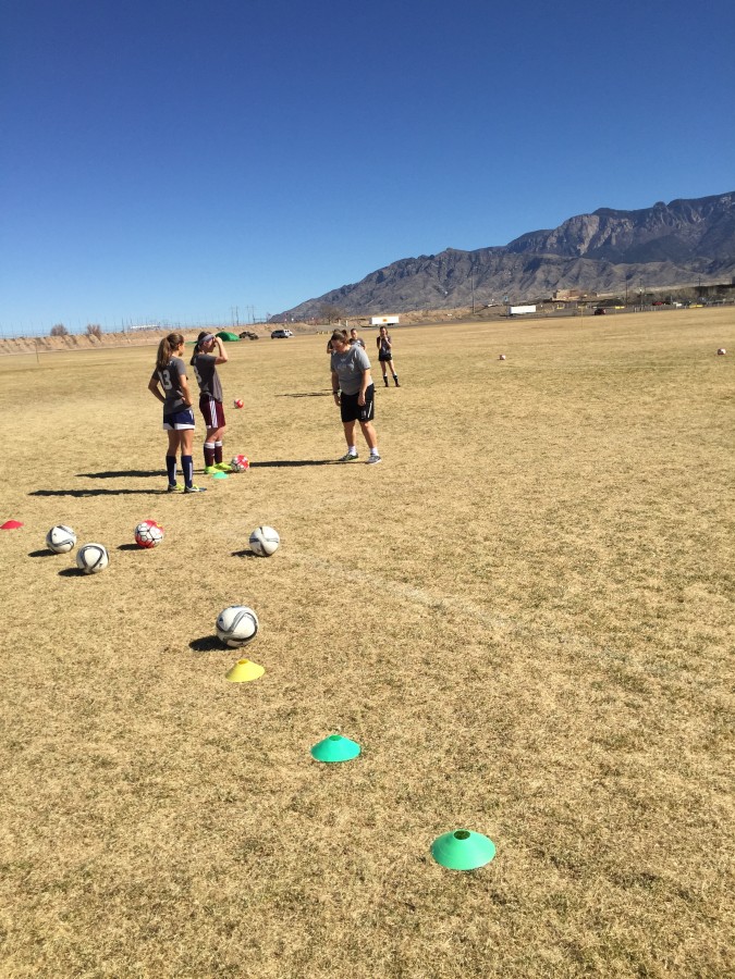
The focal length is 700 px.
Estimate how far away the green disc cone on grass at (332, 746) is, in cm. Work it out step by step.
Opposite edges: (310, 751), (360, 751)
Physical span ~ 28.4 cm
Span in the image = 360 - 310 = 50 px
Depth = focal length * physical span / span in the image = 700 * 28.4 / 50 = 397.6 cm
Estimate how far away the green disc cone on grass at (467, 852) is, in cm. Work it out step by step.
Opposite edges: (430, 850), (496, 850)
Physical span ~ 29.6 cm
Span in the image = 496 - 430 = 66 px
Depth = focal length * physical span / span in the image = 700 * 29.6 / 66 = 313.9 cm
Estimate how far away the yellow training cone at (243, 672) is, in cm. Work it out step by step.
Opposite edges: (227, 673), (264, 673)
Physical span ~ 26.3 cm
Span in the image = 264 - 227 = 37 px
Depth = focal length * physical span / span in the image = 700 * 26.3 / 37 = 497.6 cm
